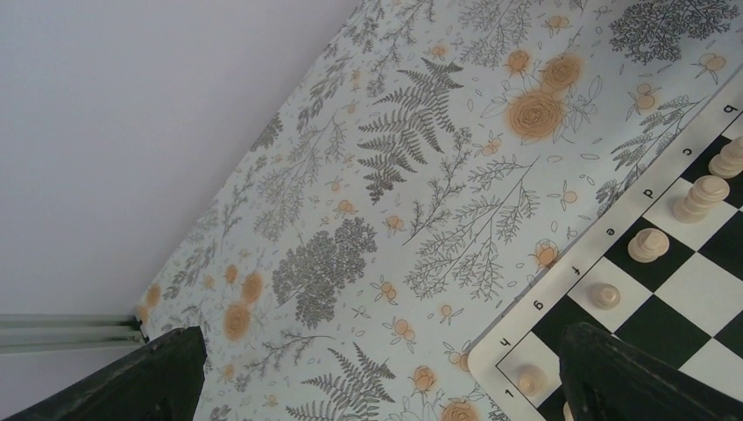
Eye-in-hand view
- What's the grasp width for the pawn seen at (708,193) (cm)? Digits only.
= 1.7
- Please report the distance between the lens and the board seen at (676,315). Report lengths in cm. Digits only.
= 24.2
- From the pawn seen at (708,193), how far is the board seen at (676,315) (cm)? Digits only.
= 8.3
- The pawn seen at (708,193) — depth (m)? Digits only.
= 0.212
